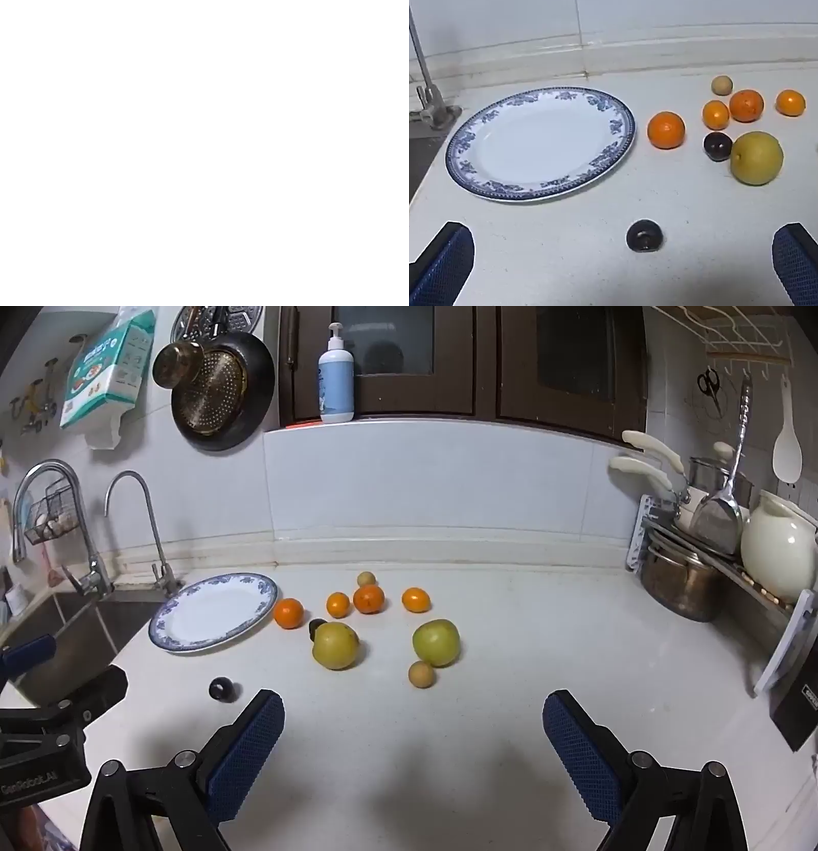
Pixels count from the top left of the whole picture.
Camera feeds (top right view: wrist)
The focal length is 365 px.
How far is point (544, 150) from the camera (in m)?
0.39
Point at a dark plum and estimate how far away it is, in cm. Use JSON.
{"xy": [717, 145], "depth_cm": 34.9}
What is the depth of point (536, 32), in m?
0.53
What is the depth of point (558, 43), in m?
0.54
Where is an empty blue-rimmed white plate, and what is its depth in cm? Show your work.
Position in the image: (539, 142)
Edges: (447, 168), (634, 120)
Size in pixels = √((634 - 447)² + (168 - 120)²) = 193 px
Real size ≈ 21.4 cm
Depth = focal length · real size / size in pixels = 365 · 21.4 / 193 = 40.5 cm
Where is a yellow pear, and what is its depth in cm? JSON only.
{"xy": [756, 157], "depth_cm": 30.6}
